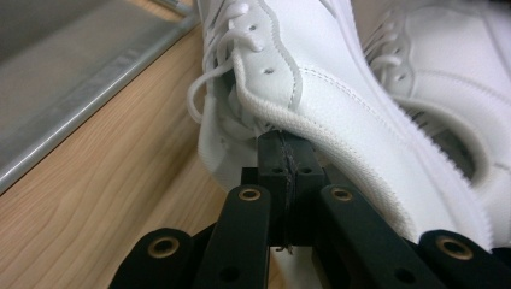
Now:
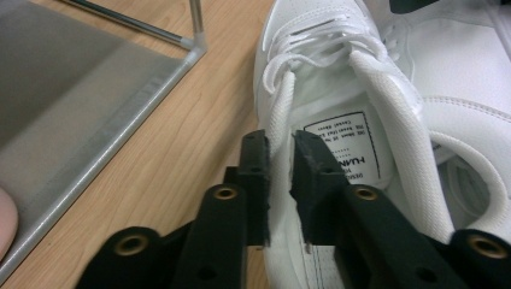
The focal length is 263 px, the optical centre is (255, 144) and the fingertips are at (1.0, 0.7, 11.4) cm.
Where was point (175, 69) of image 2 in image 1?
[169, 31]
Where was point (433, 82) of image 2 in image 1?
[430, 59]
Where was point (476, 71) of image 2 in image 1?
[468, 53]
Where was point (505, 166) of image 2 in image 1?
[491, 137]
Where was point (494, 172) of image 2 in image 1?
[482, 143]
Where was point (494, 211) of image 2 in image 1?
[480, 177]
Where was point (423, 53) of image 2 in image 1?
[421, 35]
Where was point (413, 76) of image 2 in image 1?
[412, 52]
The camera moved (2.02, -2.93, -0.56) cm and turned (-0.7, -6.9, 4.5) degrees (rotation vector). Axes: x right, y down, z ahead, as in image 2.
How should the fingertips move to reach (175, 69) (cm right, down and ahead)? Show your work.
Same point in image 1: (169, 31)
Lens distortion: small
Without the rotation = (169, 31) rotated by (0.7, 6.9, -4.5) degrees = (194, 37)
Parallax in y = 37 - 69 = -32 px
Pixels from centre = 37 - 144 = -107 px
Depth = (focal length * move down - pixels from centre * move ahead) / parallax = (263 * (-2.93) - (-107) * (-0.56)) / (-32) = (-770.59 - 59.92) / (-32) = -830.51 / (-32) = 26.0 cm
Right of the camera = (x - centre x) * depth / focal length = (175 - 255) * 26.0 / 263 = -7.9 cm
Down from the camera = (y - centre y) * depth / focal length = (69 - 144) * 26.0 / 263 = -7.4 cm
Offset = (right, down, depth) - fingertips = (-7.9, -7.4, 26.0) - (1.0, 0.7, 11.4) = (-8.9, -8.1, 14.6) cm
Would the fingertips close on that exact spot? no
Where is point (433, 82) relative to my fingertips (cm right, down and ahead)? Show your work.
Same point in image 1: (430, 59)
Lens distortion: small
Without the rotation = (430, 59) rotated by (0.7, 6.9, -4.5) degrees = (472, 31)
Parallax in y = 31 - 82 = -51 px
Pixels from centre = 31 - 144 = -113 px
Depth = (focal length * move down - pixels from centre * move ahead) / parallax = (263 * (-2.93) - (-113) * (-0.56)) / (-51) = (-770.59 - 63.28) / (-51) = -833.87 / (-51) = 16.4 cm
Right of the camera = (x - centre x) * depth / focal length = (433 - 255) * 16.4 / 263 = 11.1 cm
Down from the camera = (y - centre y) * depth / focal length = (82 - 144) * 16.4 / 263 = -3.9 cm
Offset = (right, down, depth) - fingertips = (11.1, -3.9, 16.4) - (1.0, 0.7, 11.4) = (10.1, -4.6, 5.0) cm
Would the fingertips close on that exact spot? no
